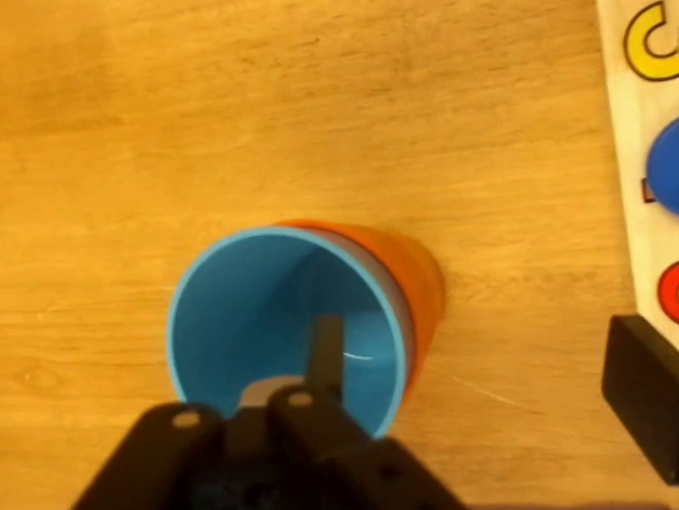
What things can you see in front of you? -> I can see a blue cup, an orange cup, a black object, part of a light wooden board with colourful pieces, a wooden table and my gripper.
Between point (377, 420) and the orange cup at pixel (427, 283), which is further from where the shot was taken? -> orange cup at pixel (427, 283)
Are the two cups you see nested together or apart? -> They are nested together, one inside the other.
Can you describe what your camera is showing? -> My dark gripper is over a blue cup nested in an orange one on a wooden table, with a black object and part of a board with colourful shapes off to the right.
